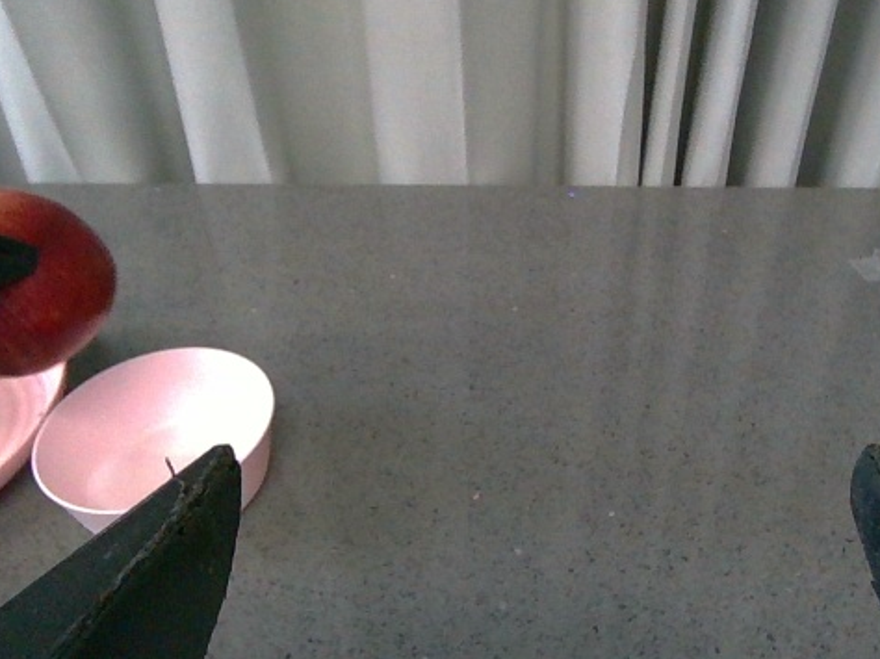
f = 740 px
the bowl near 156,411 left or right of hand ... Left.
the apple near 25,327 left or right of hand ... Left.
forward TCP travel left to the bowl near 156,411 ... 26 centimetres.
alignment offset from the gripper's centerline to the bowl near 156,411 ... Left by 20 centimetres, down by 20 centimetres.
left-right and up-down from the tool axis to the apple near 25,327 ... Left by 16 centimetres, down by 6 centimetres.
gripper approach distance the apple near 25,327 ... 13 centimetres.
